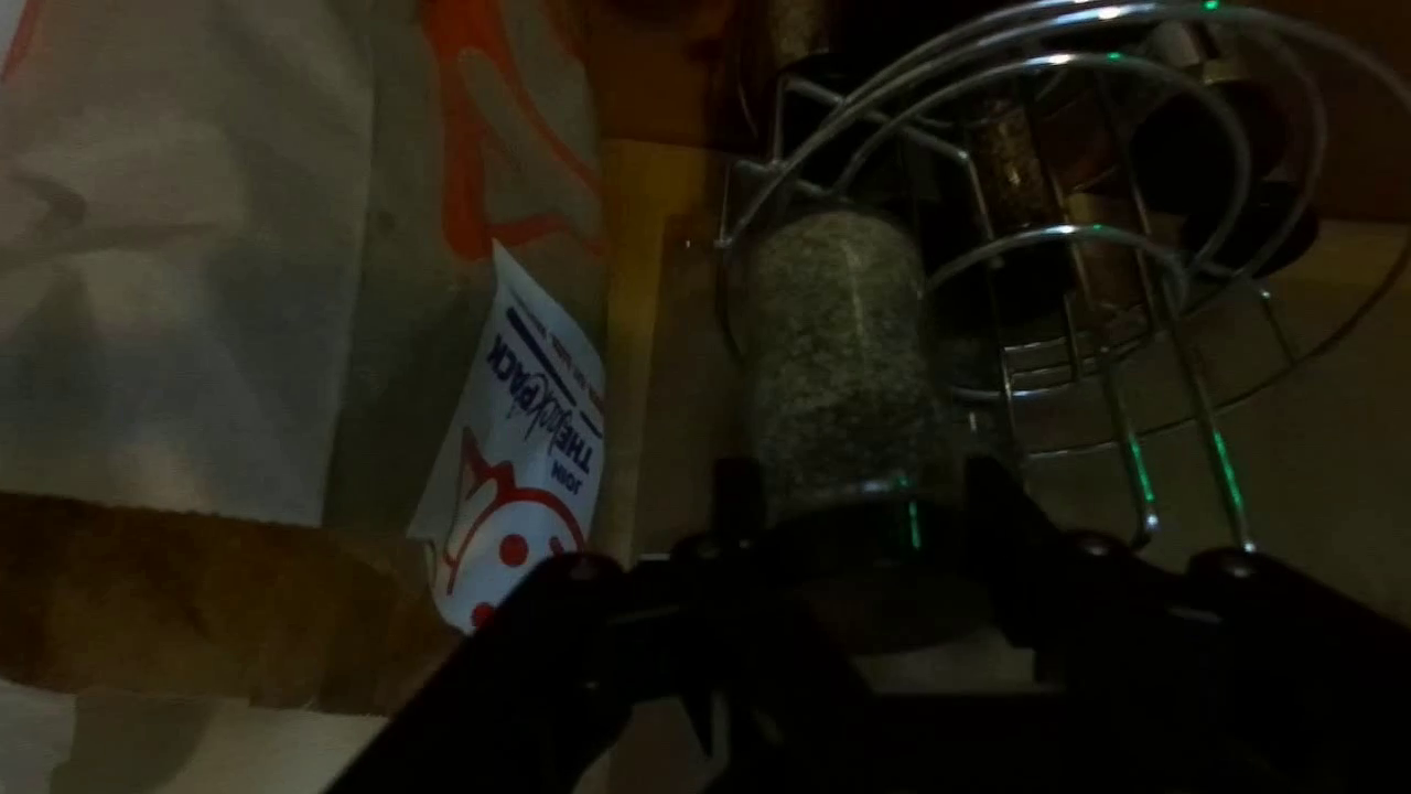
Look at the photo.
Between the jar and the paper bag, the greater distance from the camera belongs to the jar.
A gripper closing on the jar needs an opening of about 3.8 cm.
A string stretched from the paper bag at (x=198, y=243) to the jar at (x=843, y=343) would measure 11.5 cm.
